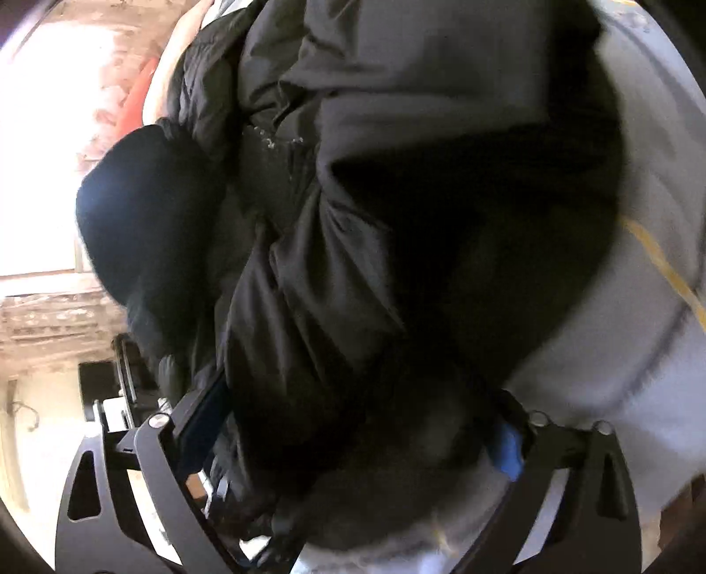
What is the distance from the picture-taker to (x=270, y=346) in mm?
96

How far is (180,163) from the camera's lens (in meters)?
0.171

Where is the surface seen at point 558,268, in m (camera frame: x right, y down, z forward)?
(0.068, -0.007, 0.070)

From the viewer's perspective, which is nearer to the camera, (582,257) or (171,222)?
(582,257)

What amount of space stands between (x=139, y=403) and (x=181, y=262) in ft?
5.720

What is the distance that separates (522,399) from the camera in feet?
0.253

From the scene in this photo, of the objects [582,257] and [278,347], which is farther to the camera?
[278,347]

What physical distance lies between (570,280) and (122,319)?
1977mm

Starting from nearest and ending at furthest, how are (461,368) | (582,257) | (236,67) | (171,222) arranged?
(582,257) → (461,368) → (236,67) → (171,222)

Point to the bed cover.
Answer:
(640, 309)

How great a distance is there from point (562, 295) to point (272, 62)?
6.63 inches

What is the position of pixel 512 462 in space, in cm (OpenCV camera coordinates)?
(5.1, 5.4, 6.1)

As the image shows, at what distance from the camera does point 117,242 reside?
15.9 centimetres

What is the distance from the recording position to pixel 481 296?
0.287 feet

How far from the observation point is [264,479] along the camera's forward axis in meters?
0.091

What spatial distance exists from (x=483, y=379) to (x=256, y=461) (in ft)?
0.313

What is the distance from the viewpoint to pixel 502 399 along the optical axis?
7.8cm

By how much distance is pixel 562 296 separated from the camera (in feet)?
0.226
